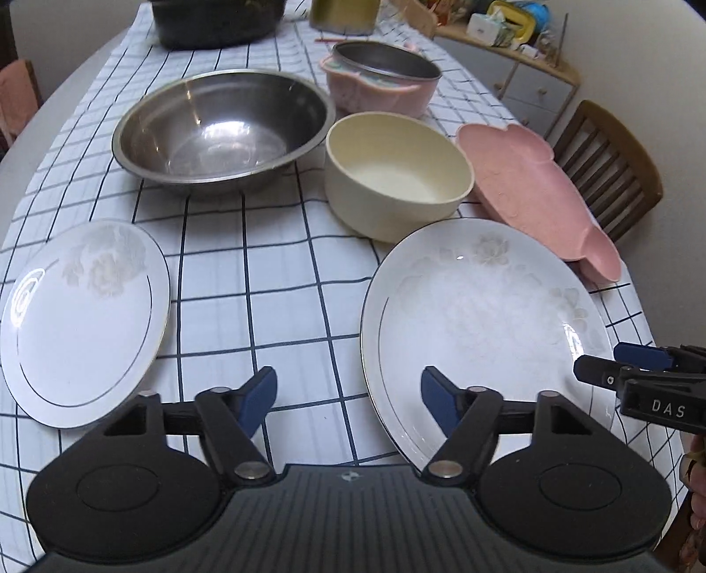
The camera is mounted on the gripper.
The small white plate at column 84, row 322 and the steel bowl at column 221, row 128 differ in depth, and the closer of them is the small white plate.
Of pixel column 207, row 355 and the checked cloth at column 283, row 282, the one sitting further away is the checked cloth at column 283, row 282.
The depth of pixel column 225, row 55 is 15 inches.
